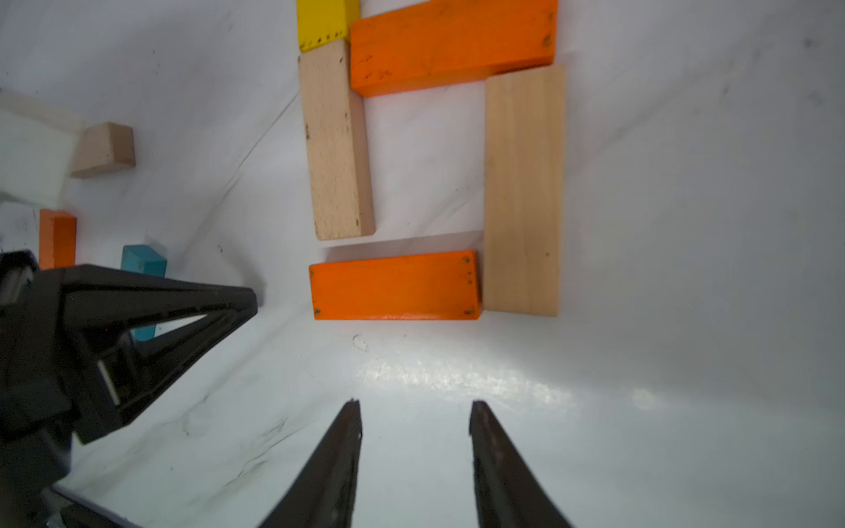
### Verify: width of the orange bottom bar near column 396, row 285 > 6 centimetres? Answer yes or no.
no

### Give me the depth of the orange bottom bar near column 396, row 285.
~14.2 centimetres

